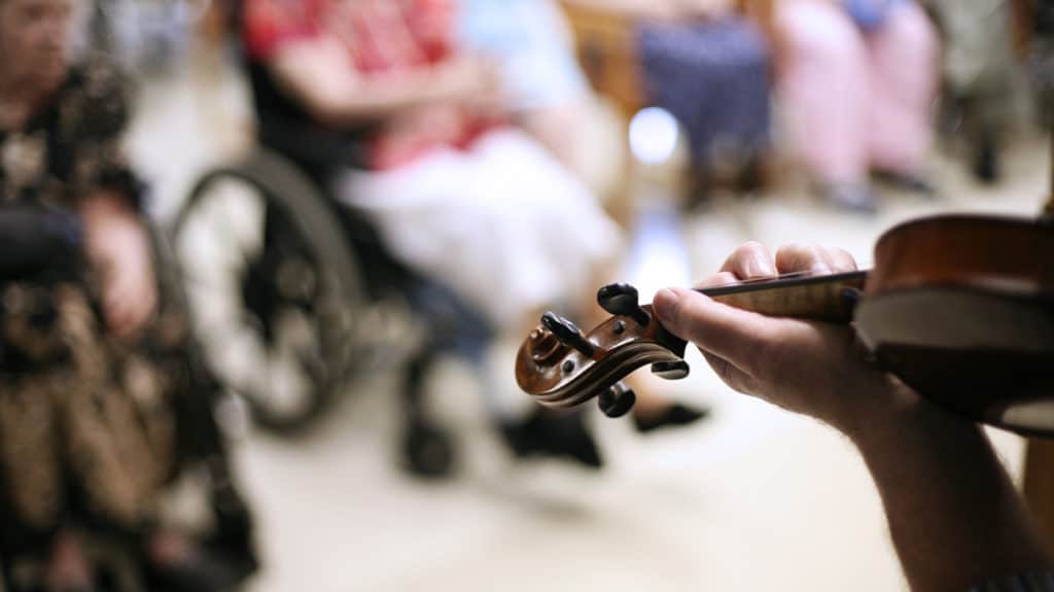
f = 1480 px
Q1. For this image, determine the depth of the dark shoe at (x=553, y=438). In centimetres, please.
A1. 291.9 cm

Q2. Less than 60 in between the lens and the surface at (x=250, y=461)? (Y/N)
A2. N

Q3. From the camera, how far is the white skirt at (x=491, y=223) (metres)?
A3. 2.896 m

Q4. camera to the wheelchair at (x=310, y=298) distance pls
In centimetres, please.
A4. 301.8 cm

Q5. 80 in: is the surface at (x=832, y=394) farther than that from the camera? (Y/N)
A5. N

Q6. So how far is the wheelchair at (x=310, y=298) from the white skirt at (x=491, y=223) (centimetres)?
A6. 41.8 cm

